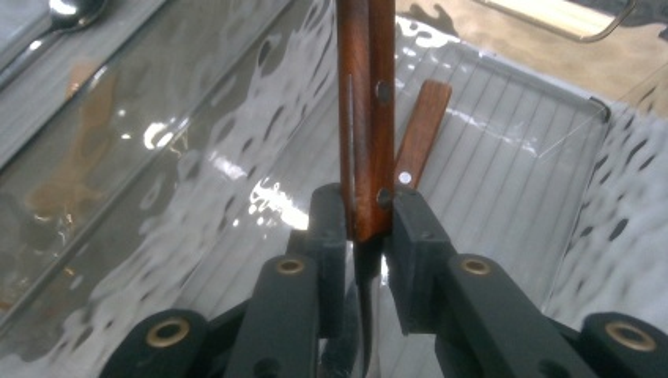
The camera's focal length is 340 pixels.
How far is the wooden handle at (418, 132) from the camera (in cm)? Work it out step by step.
Real size ≈ 1.5 cm
Edge pixels: (406, 128), (434, 138)
Apparent size = √((434 - 406)² + (138 - 128)²) = 30 px
Depth = focal length × real size / apparent size = 340 × 1.5 / 30 = 17.0 cm
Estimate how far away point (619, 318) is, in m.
0.058
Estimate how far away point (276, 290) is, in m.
0.062
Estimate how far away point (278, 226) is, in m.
0.170
